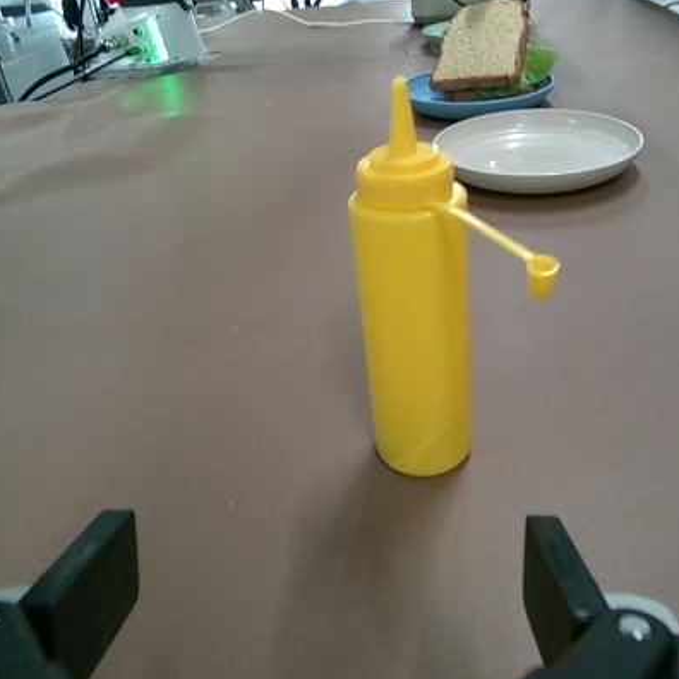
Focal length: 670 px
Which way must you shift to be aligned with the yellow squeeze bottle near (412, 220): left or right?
I'd say right.
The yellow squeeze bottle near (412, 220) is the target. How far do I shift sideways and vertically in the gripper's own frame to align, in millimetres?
Shift 24 millimetres right and 75 millimetres up.
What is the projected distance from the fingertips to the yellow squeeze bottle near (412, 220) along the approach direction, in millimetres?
Around 98 millimetres forward.
